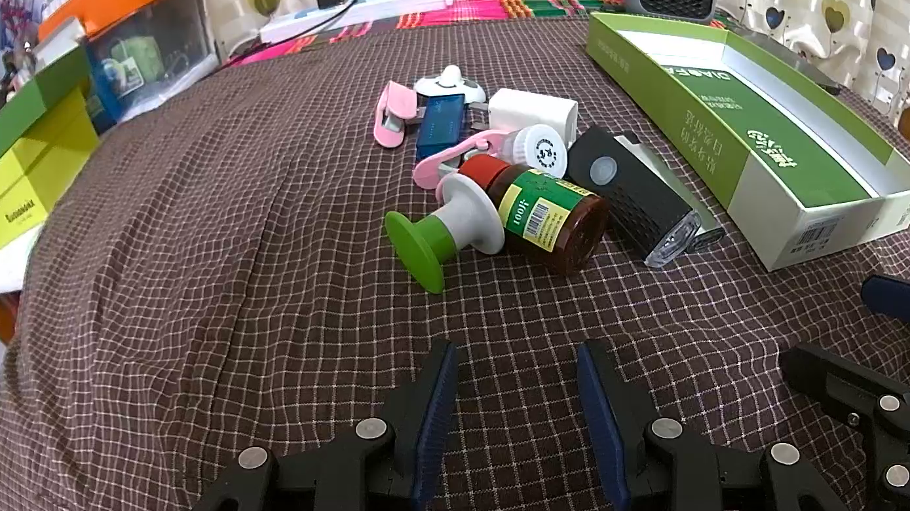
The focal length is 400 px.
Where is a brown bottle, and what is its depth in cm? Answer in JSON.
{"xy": [553, 221], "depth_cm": 13.0}
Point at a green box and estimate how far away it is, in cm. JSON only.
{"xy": [804, 177], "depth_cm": 18.8}
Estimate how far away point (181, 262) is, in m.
0.150
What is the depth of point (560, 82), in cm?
26.3
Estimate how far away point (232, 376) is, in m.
0.113
